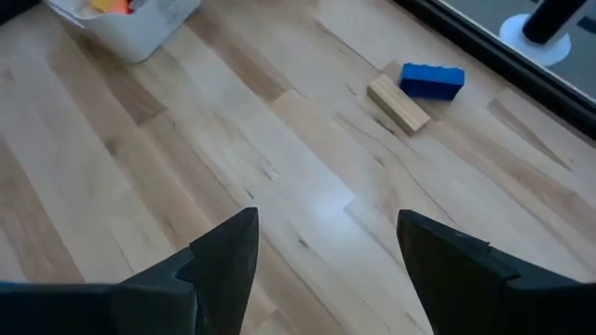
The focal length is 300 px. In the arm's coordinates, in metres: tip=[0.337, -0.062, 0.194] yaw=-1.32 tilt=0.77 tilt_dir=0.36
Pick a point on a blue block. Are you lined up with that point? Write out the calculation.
Blue block: at (429, 82)
Where the gripper would land, going straight down: (333, 269)
Offset right in the picture ≈ 0.110 m
Offset up in the picture ≈ 0.187 m
Picture right, in the arm's axes = (cos(yaw), sin(yaw)) = (cos(-1.32), sin(-1.32)) = (0.248, -0.969)
Picture up, in the arm's axes = (-sin(yaw), cos(yaw)) = (0.969, 0.248)
Move = offset right * picture right + offset up * picture up = 0.110 * (0.248, -0.969) + 0.187 * (0.969, 0.248) = (0.208, -0.060) m
New position = tip + move = (0.337, -0.062) + (0.208, -0.060) = (0.545, -0.122) m
Distance to move = sqrt(0.208^2 + (-0.060)^2) = 0.216 m
Lined up (within 0.02 m)? 0.216 >= 0.02, so no
